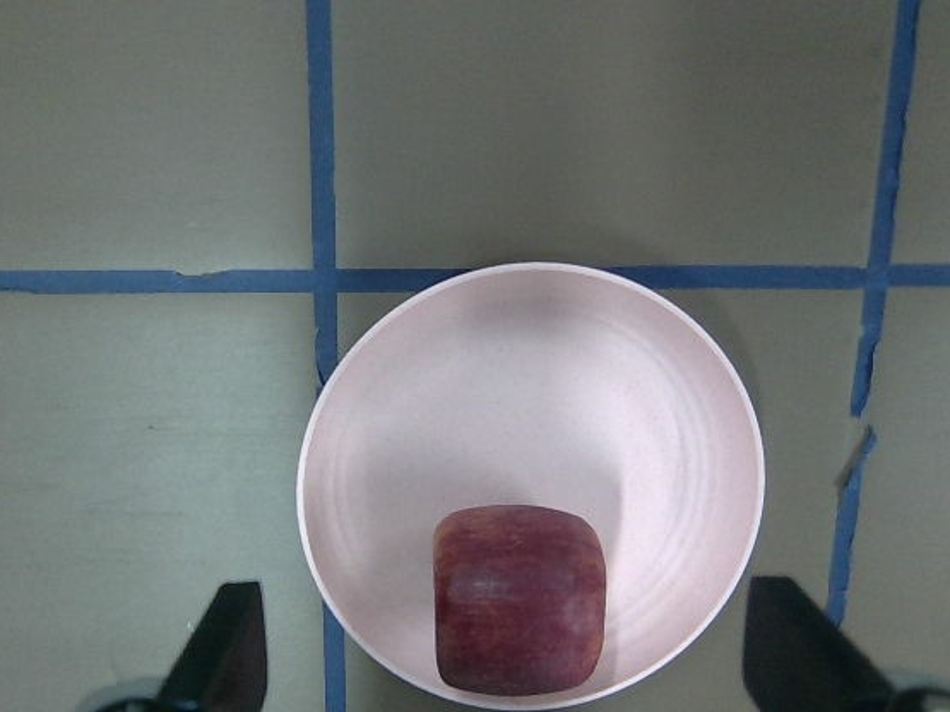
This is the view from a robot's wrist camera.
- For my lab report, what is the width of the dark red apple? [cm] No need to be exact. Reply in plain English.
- A grasp on the dark red apple requires a jaw opening of about 6 centimeters.
